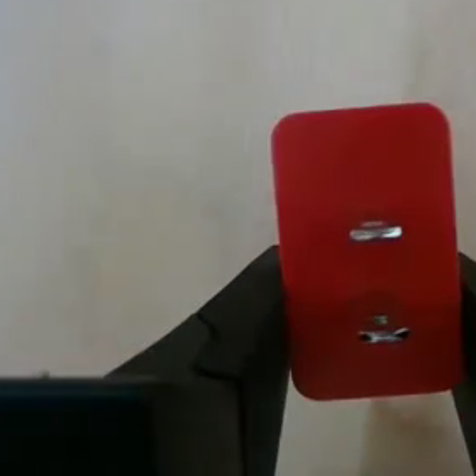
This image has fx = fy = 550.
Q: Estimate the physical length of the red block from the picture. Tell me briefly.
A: I'd say 4.4 centimeters.
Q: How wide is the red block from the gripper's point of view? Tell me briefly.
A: It's about 2.7 centimeters across.
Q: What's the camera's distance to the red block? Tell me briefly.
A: 8.2 centimeters.
